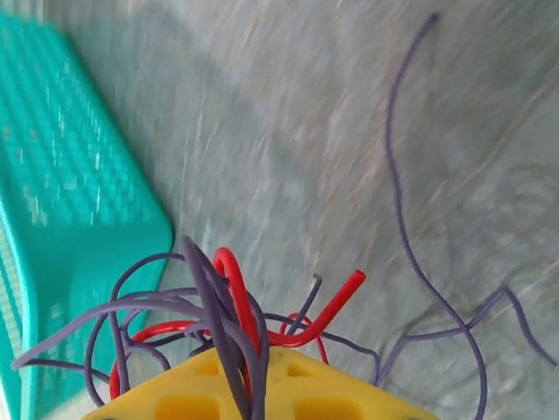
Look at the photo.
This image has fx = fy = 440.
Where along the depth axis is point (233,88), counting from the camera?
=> 23.0 cm
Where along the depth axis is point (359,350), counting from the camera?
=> 19.3 cm
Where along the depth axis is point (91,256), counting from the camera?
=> 24.9 cm
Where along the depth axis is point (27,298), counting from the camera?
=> 21.0 cm
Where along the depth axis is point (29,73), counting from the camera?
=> 32.9 cm
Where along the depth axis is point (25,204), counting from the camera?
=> 23.5 cm
